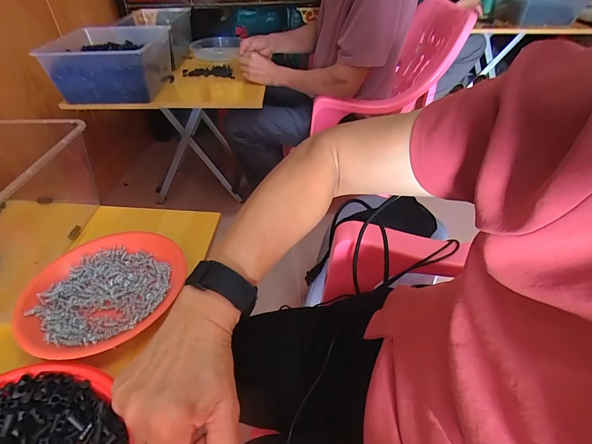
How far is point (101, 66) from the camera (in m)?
0.873
